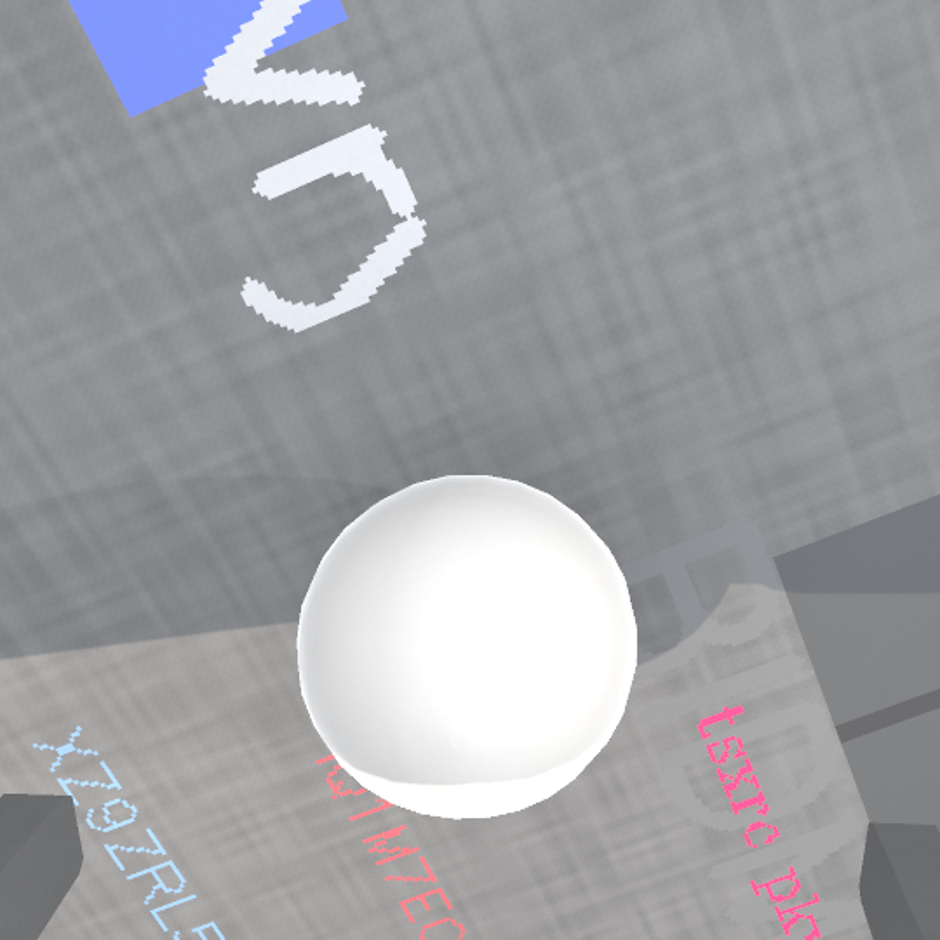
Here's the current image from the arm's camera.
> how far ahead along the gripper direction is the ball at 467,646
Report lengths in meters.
0.015 meters or so.
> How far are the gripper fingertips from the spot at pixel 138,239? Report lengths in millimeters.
88 millimeters, roughly.
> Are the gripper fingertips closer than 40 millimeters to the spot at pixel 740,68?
No
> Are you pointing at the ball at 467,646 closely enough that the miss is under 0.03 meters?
Yes
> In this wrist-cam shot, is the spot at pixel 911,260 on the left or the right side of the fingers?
Looks like right.
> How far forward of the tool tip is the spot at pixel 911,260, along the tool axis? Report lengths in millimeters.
Looks like 60 millimeters.
